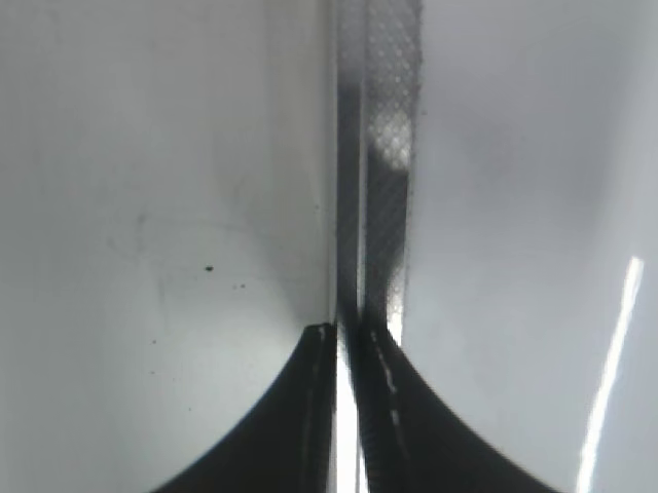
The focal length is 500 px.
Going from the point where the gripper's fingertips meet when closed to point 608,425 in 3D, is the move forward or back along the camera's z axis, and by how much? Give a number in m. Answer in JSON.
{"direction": "forward", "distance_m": 0.025}

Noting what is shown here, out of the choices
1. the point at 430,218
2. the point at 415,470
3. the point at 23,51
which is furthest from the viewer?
the point at 430,218

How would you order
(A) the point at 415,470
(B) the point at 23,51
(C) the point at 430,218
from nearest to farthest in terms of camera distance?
1. (A) the point at 415,470
2. (B) the point at 23,51
3. (C) the point at 430,218

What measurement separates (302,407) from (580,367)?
0.091 m

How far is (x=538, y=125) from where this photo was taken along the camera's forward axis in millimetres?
112

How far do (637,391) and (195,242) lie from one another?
126mm

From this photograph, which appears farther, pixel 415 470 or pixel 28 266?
pixel 28 266

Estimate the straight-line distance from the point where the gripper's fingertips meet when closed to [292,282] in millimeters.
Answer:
22

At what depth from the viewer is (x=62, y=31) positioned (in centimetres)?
9.5

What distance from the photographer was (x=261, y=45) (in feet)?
0.339

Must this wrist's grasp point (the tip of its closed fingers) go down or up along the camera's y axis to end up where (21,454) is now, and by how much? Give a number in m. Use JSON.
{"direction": "down", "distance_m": 0.029}

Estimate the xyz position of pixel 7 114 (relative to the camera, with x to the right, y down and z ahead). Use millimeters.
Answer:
(-64, -23, 102)

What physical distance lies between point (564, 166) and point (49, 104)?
110 mm

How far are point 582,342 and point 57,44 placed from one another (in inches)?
5.51

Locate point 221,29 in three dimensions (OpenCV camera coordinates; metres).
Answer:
(-0.021, -0.040, 0.100)

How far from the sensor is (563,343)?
0.134m

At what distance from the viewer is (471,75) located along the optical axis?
0.353ft

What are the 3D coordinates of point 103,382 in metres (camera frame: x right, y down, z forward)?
(-0.057, 0.039, 0.129)

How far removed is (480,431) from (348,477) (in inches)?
1.54

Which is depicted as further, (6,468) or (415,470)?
(6,468)

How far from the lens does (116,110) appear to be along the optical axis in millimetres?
101

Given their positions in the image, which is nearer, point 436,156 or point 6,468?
point 436,156

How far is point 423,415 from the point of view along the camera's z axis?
79 millimetres

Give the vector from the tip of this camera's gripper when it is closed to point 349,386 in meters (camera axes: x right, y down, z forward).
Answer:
(0.003, 0.009, 0.012)

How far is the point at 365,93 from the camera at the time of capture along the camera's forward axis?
10.7 cm

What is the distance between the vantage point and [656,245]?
12.4 centimetres

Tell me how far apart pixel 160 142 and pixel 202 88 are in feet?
0.046
